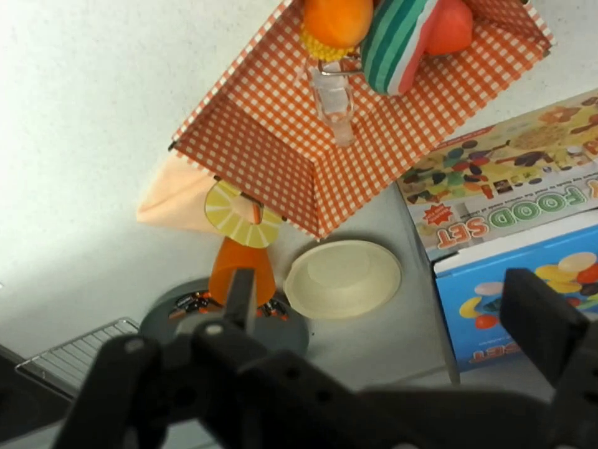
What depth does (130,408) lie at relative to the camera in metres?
0.088

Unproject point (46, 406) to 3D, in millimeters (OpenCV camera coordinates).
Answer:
(-461, 332, 823)

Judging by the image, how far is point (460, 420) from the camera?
88 mm

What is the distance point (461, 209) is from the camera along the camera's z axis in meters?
0.440

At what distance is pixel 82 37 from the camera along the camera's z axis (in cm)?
41.6

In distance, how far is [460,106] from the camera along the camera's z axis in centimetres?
39.8

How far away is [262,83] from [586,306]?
1.265ft

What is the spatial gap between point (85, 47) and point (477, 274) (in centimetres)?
41.2

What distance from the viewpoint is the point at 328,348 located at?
751mm

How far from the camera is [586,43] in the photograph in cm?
46.0

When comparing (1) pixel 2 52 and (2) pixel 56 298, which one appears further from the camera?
(2) pixel 56 298

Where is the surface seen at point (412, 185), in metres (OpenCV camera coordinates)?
(0.121, -0.042, 0.491)

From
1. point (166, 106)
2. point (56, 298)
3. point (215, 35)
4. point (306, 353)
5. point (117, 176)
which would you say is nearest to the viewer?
point (215, 35)

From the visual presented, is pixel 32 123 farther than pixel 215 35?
Yes

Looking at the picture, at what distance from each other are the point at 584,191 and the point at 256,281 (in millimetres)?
339

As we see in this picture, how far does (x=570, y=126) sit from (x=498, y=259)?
0.177m

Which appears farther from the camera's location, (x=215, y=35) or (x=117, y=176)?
(x=117, y=176)

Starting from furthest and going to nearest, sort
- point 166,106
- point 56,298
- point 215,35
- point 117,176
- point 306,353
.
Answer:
point 306,353
point 56,298
point 117,176
point 166,106
point 215,35

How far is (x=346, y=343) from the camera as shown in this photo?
2.428 ft

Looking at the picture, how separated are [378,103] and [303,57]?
93 millimetres

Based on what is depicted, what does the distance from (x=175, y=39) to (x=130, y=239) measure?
0.897 feet

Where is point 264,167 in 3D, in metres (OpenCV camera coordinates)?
(-0.035, -0.057, 0.458)

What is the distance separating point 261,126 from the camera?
482 millimetres
